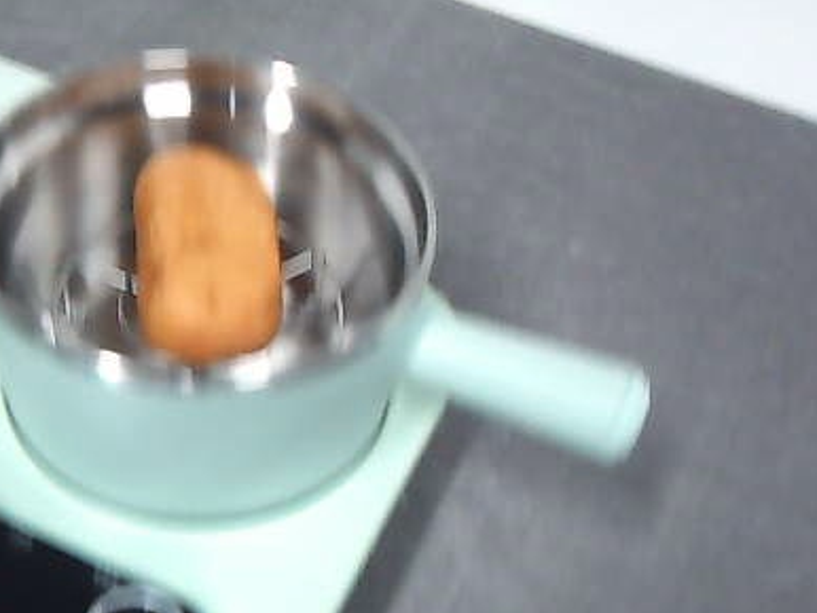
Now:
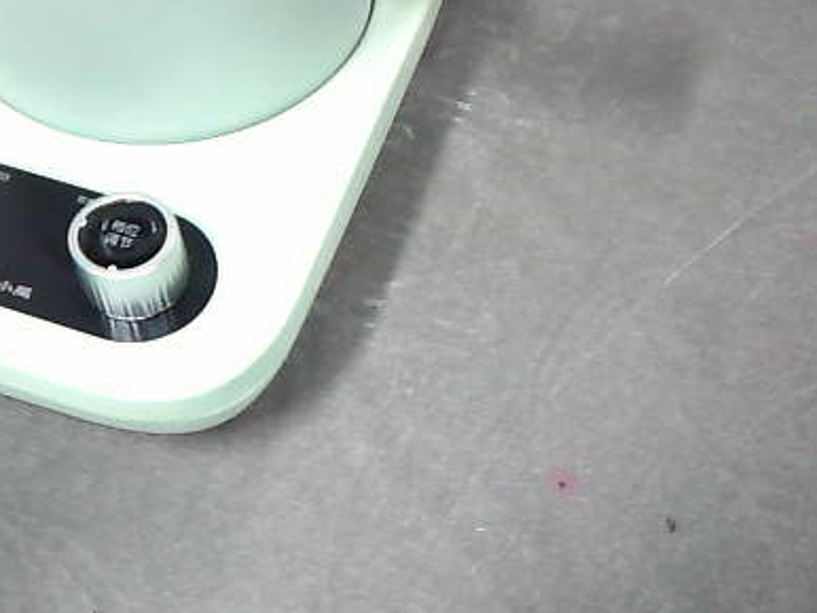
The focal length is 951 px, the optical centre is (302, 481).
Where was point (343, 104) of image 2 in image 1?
[349, 501]
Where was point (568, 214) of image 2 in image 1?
[542, 601]
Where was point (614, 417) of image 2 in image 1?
out of view
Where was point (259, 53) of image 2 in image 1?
[279, 465]
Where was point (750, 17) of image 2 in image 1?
[718, 425]
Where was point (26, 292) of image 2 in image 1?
out of view
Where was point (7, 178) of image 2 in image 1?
[30, 539]
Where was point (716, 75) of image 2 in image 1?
[684, 478]
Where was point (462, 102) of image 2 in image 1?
[454, 473]
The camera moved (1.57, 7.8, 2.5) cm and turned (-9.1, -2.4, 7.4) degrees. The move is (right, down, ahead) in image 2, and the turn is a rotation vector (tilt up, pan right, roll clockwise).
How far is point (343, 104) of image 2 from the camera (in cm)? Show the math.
Same point in image 1: (349, 501)
Lens distortion: small
Corrected for the turn = (349, 501) rotated by (9.1, 2.4, -7.4) degrees = (382, 340)
Shift in y = 340 - 104 = 236 px
Pixels from centre = 340 - 481 = -141 px
Depth = (focal length * move down - pixels from centre * move ahead) / shift = (951 * 7.8 - (-141) * 2.5) / 236 = (7417.8 - (-352.5)) / 236 = 7770.3 / 236 = 32.9 cm
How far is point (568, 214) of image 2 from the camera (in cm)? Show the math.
Same point in image 1: (542, 601)
Lens distortion: small
Corrected for the turn = (542, 601) rotated by (9.1, 2.4, -7.4) degrees = (587, 416)
Shift in y = 416 - 214 = 202 px
Pixels from centre = 416 - 481 = -65 px
Depth = (focal length * move down - pixels from centre * move ahead) / shift = (951 * 7.8 - (-65) * 2.5) / 202 = (7417.8 - (-162.5)) / 202 = 7580.3 / 202 = 37.5 cm
